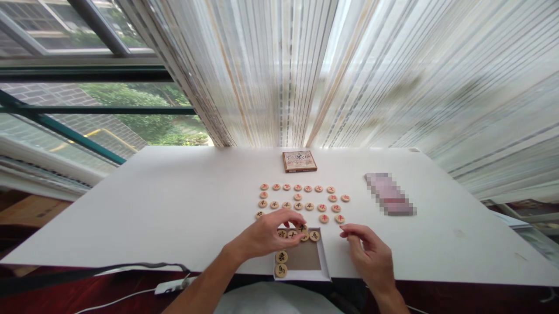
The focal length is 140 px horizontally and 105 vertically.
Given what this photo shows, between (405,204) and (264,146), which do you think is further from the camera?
(264,146)

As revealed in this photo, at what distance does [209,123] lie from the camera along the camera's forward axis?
0.493 m

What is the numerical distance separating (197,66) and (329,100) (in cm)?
35.0

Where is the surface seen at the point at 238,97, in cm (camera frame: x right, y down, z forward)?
(-11.9, -22.0, 38.7)

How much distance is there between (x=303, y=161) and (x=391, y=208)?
1.026ft

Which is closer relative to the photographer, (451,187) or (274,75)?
(274,75)

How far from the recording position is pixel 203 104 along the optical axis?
415 millimetres

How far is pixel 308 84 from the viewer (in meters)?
0.359

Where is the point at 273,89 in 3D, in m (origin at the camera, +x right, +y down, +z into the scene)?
(-0.019, -0.252, 0.389)

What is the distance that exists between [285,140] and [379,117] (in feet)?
1.189

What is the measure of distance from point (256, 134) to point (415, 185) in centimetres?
57.7

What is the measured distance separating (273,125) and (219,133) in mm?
219

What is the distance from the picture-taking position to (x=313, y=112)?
0.477m

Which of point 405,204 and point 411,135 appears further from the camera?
point 411,135

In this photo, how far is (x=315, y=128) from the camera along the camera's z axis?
1.649 ft

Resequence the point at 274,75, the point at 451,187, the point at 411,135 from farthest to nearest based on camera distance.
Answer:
the point at 411,135, the point at 451,187, the point at 274,75

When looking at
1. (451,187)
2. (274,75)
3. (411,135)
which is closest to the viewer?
(274,75)

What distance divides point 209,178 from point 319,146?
0.479 meters

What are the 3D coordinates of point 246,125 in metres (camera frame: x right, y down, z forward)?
(-0.123, -0.146, 0.497)

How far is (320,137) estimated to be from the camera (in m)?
0.564

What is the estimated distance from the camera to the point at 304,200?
16.11 inches

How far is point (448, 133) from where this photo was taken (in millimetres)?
494

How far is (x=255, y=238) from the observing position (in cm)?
24.8
